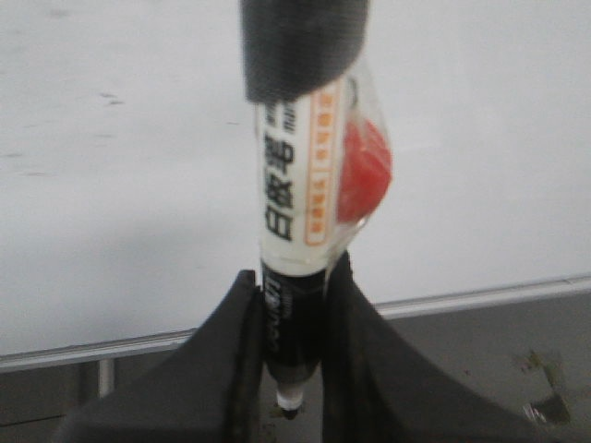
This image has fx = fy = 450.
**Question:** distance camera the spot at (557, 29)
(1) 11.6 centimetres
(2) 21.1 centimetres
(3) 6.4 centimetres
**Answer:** (2) 21.1 centimetres

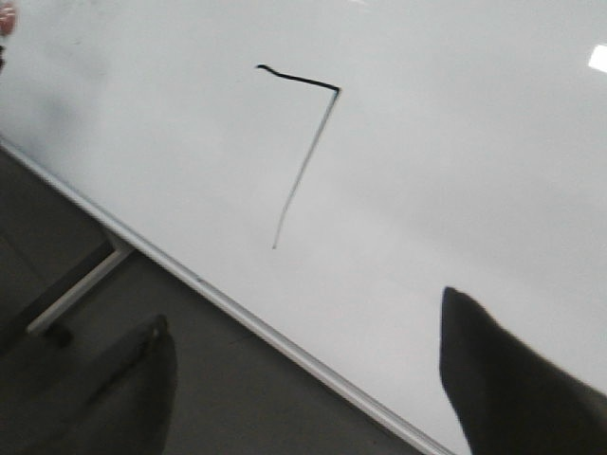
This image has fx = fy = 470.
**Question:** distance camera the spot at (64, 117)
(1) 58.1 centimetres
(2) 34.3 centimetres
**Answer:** (1) 58.1 centimetres

